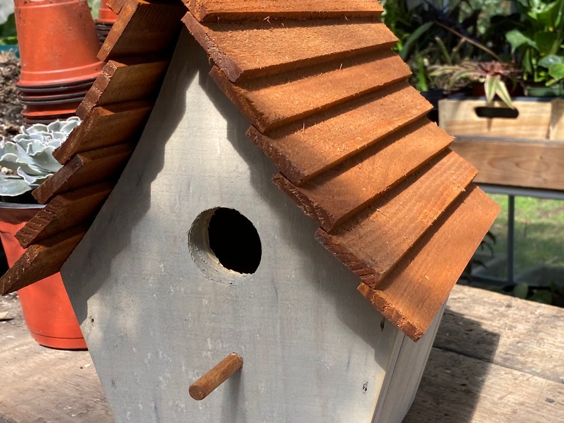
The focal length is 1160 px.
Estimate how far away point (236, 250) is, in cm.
59.2
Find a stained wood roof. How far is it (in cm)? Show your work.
Location: (287, 97)
Edges: (112, 1), (482, 237)
Span in pixels = √((482 - 112)² + (237 - 1)²) = 439 px
True span ≈ 17.7 cm
Depth = focal length × true span / span in pixels = 1160 × 17.7 / 439 = 46.8 cm
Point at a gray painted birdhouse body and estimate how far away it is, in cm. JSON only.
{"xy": [217, 312], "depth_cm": 49.8}
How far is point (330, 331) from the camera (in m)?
0.48
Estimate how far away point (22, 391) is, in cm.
66.1
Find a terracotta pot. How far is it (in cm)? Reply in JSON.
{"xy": [42, 292], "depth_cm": 70.8}
